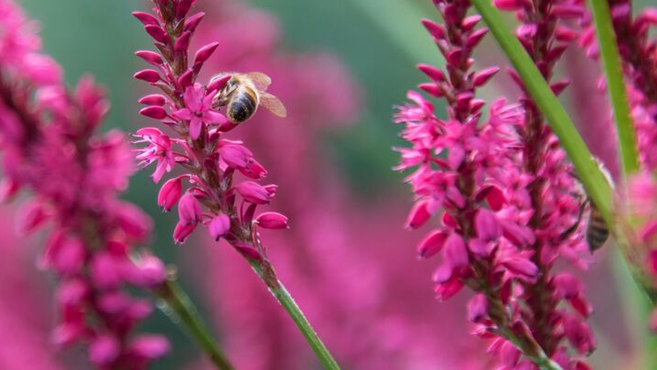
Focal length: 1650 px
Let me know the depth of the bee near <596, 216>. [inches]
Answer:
9.4 in, roughly.
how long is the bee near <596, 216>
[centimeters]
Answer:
I'd guess 1.3 cm.
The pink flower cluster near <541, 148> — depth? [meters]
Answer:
Depth: 0.239 m.
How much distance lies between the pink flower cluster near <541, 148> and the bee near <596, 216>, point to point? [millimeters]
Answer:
Just about 13 mm.
